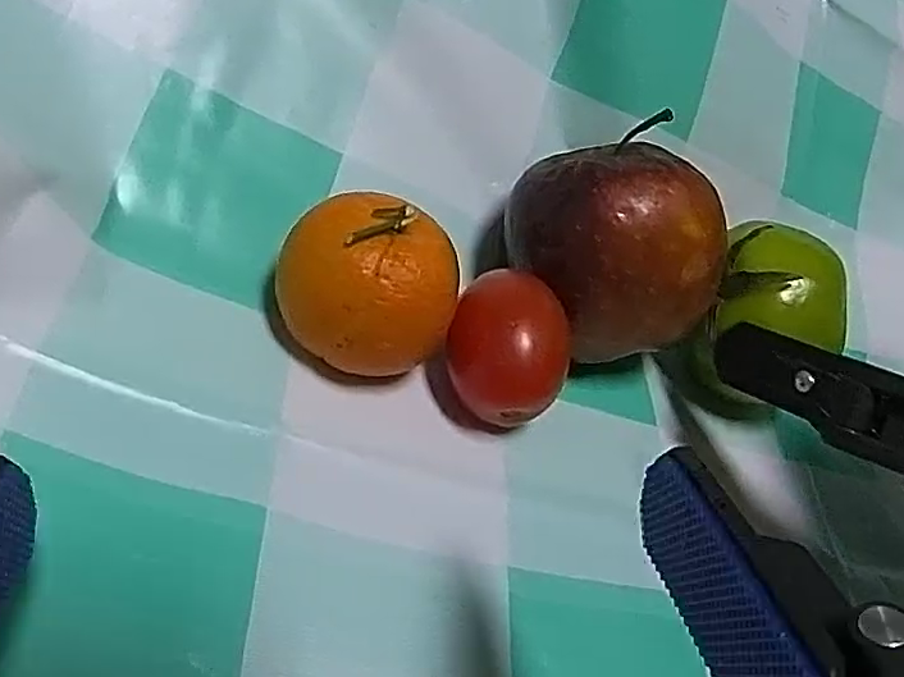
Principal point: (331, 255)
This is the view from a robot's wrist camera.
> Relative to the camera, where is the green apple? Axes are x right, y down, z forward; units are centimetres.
(13.4, 1.1, 21.3)
